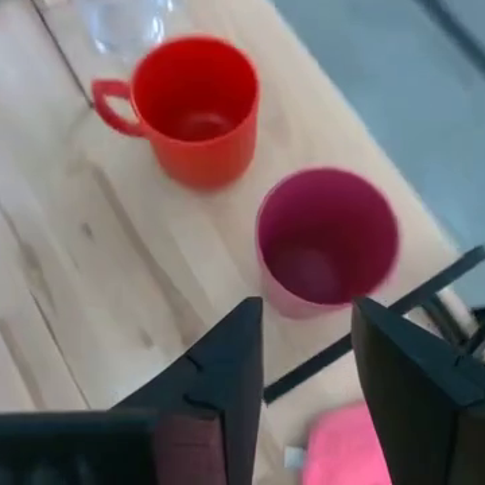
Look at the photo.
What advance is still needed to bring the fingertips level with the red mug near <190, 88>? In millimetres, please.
approx. 264 mm

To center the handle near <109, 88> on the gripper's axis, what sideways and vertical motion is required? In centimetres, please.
left: 12.7 cm and up: 4.9 cm

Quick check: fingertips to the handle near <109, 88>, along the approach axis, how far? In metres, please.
approx. 0.226 m

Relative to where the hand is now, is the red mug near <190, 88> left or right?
left

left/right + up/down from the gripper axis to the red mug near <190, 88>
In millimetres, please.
left: 78 mm and up: 47 mm

